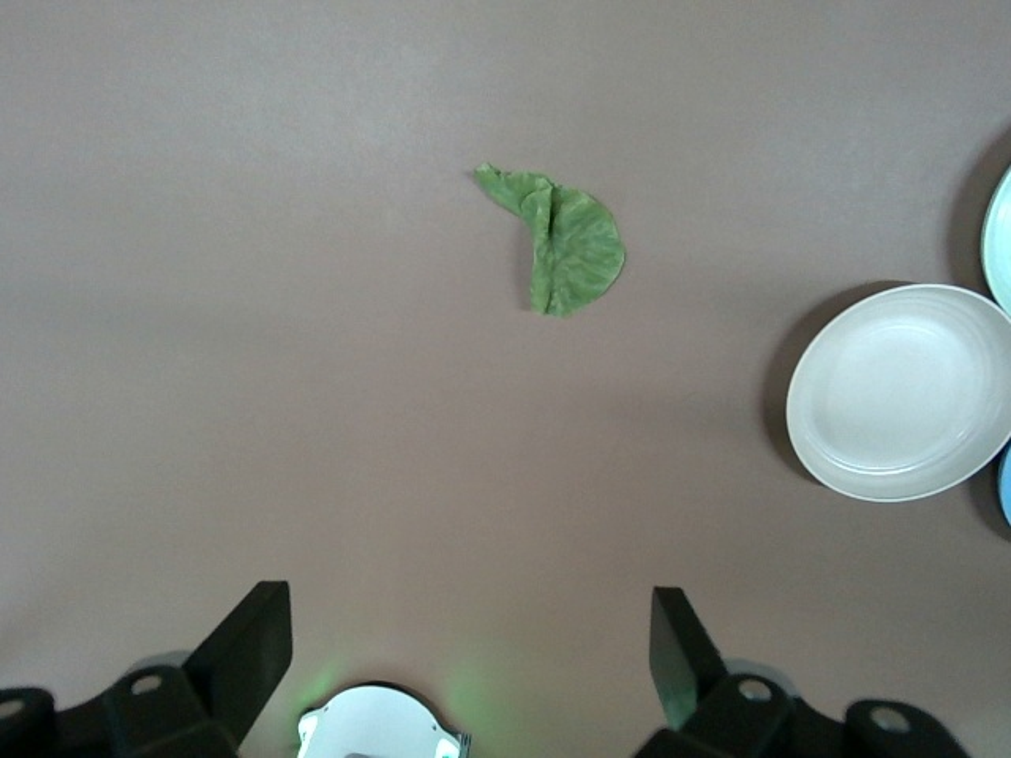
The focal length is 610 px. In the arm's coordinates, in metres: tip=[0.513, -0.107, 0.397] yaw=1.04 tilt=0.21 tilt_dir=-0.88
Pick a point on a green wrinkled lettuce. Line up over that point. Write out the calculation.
Green wrinkled lettuce: pixel (577, 243)
Where the gripper would land: (530, 327)
Error right in the image ~ 0.040 m
Error up in the image ~ 0.074 m
Image right, in the arm's axes = (cos(yaw), sin(yaw)) = (cos(1.04), sin(1.04)) = (0.506, 0.862)
Image up, in the arm's axes = (-sin(yaw), cos(yaw)) = (-0.862, 0.506)
Move = error right * image right + error up * image up = 0.040 * (0.506, 0.862) + 0.074 * (-0.862, 0.506) = (-0.044, 0.072) m
Target = tip + move = (0.513, -0.107) + (-0.044, 0.072) = (0.469, -0.035) m
Distance to move = sqrt((-0.044)**2 + 0.072**2) = 0.084 m
Lined up already (within 0.02 m)? 0.084 >= 0.02, so no
